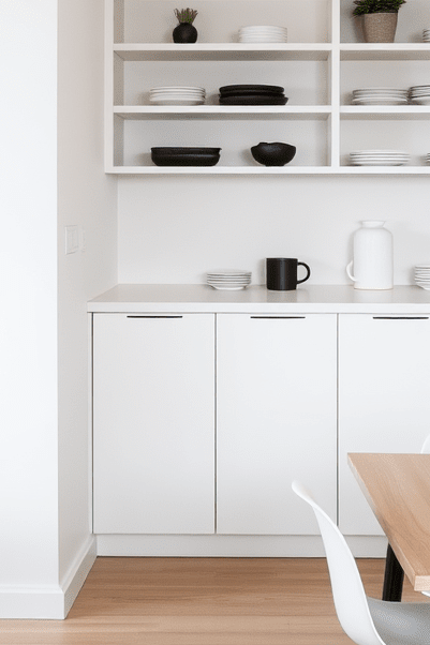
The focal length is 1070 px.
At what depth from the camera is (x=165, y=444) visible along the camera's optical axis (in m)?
4.10

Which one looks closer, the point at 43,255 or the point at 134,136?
the point at 43,255

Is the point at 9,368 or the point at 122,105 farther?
the point at 122,105

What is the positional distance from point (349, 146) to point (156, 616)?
2099 mm

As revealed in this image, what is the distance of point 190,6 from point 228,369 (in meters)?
1.61

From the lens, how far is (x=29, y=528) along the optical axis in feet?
11.9

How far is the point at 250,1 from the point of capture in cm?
451

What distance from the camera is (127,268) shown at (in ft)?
15.3

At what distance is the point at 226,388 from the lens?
13.4ft

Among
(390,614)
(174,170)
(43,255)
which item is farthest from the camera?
(174,170)

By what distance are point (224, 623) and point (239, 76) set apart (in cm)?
223

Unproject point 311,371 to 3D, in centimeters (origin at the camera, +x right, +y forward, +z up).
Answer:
(36, 410, -18)

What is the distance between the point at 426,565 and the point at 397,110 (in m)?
2.53

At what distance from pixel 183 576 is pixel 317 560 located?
0.56 meters

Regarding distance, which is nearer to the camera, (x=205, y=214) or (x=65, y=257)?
(x=65, y=257)

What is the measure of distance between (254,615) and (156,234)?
67.0 inches

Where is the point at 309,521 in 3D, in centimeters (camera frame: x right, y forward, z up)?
(35, 419, -74)

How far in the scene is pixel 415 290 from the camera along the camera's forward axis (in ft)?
14.8

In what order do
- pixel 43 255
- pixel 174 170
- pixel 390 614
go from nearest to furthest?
1. pixel 390 614
2. pixel 43 255
3. pixel 174 170

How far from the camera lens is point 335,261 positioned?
4642 millimetres

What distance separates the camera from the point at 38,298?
3.54 metres

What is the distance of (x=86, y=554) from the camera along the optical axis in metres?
4.08

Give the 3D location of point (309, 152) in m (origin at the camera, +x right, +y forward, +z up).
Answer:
(0.40, 4.56, 0.73)
